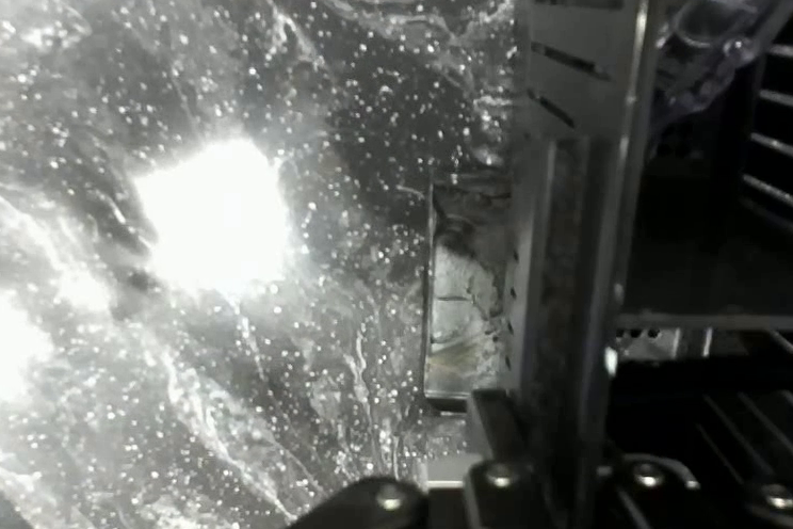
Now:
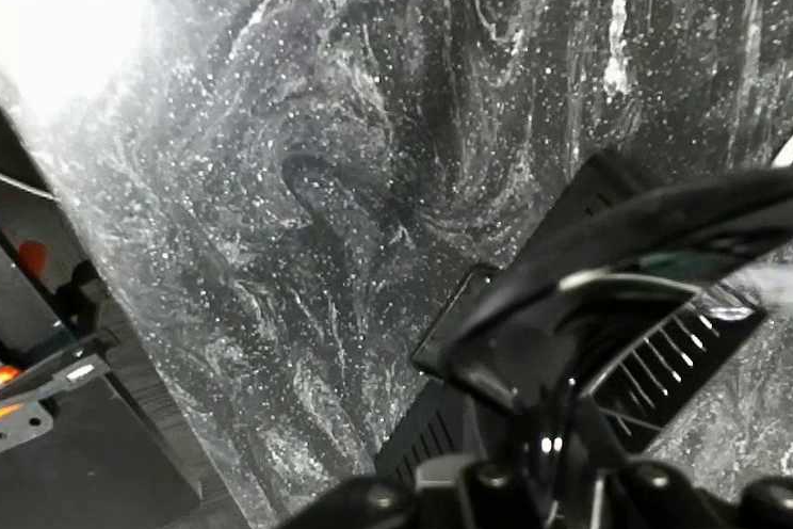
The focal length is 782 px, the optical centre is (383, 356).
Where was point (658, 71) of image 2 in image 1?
out of view
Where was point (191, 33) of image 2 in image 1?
out of view
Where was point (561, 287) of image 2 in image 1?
moved
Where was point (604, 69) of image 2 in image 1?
out of view
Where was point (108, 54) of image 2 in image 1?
out of view
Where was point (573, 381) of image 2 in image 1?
moved
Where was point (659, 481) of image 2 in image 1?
on the gripper
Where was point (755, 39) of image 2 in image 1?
out of view
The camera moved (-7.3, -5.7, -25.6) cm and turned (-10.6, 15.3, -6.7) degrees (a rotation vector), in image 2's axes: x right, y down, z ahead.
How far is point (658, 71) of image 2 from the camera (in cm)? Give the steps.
Same point in image 1: out of view, so can't triangulate
Depth by eye ~ 40.6 cm
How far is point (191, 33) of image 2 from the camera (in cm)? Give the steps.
Same point in image 1: out of view, so can't triangulate
Depth by eye ~ 34.7 cm
